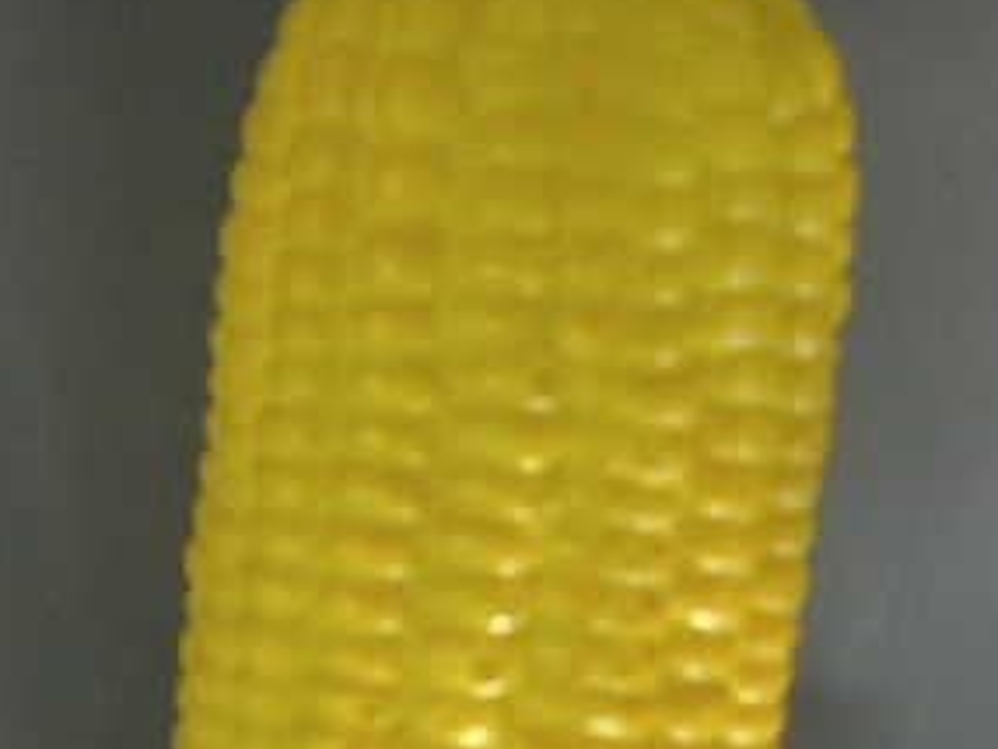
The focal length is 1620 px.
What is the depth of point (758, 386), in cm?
11.9
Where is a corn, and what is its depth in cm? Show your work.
Position in the image: (534, 250)
Edges: (191, 573), (797, 636)
Span in the image = √((797 - 191)² + (636 - 573)²) = 609 px
Actual span ≈ 4.8 cm
Depth = focal length × actual span / span in the image = 1620 × 4.8 / 609 = 12.8 cm
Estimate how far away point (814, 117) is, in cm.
12.2
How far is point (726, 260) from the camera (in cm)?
11.7
